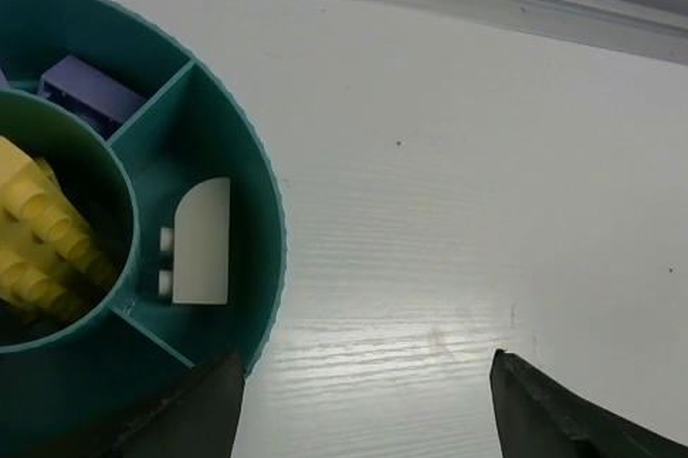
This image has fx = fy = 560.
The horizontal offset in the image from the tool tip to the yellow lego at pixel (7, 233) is 9 cm left.
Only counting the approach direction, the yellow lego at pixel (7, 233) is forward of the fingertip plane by 2 cm.
